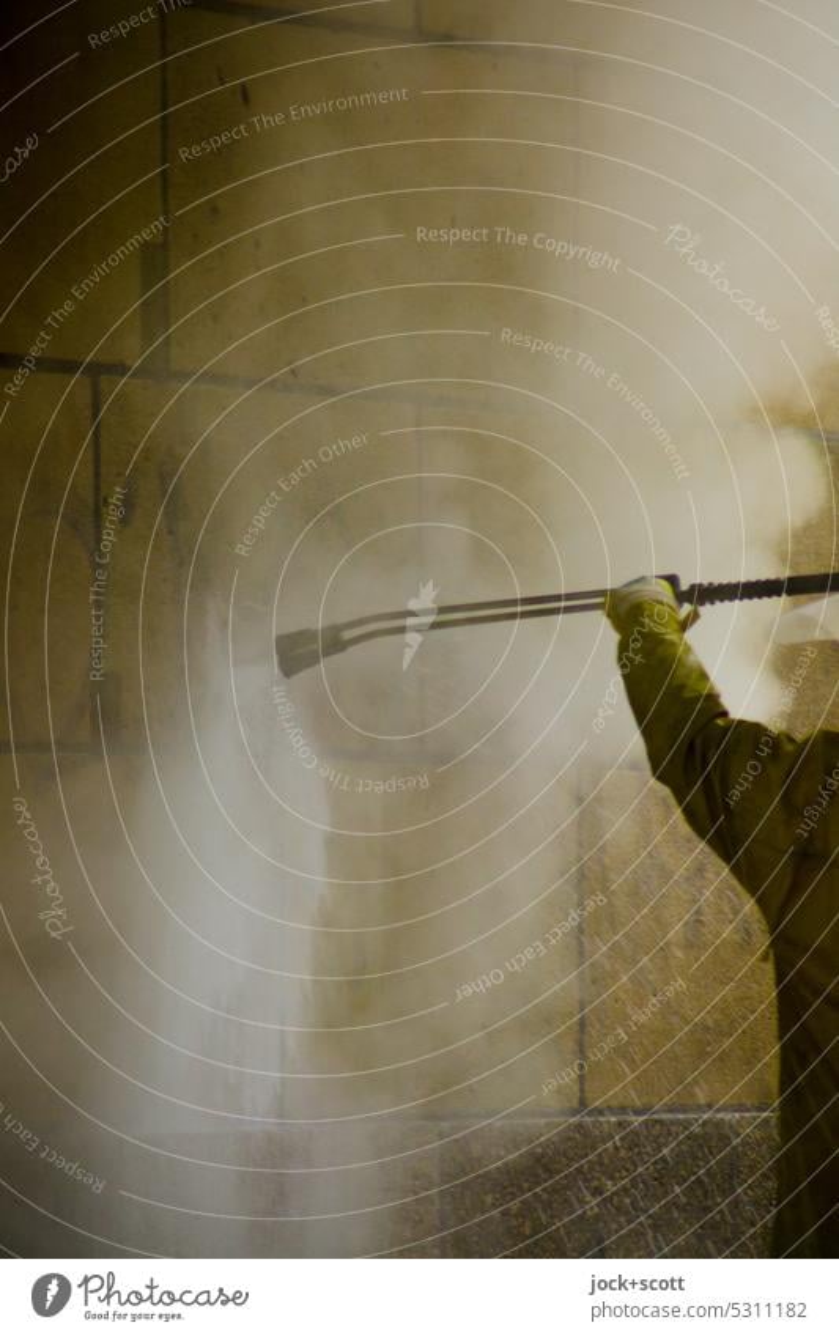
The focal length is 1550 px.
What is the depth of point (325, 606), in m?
2.427
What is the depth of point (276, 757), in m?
2.418
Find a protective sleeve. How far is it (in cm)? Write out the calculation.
Position in the image: (717, 759)
Endpoints: (628, 614), (792, 882)
Size in pixels = sqrt((792 - 628)^2 + (882 - 614)^2) = 314 px
True size ≈ 50.0 cm
Distance from the camera = focal length * true size / size in pixels = 1550 * 50.0 / 314 = 246.8 cm
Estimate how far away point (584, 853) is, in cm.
252.9
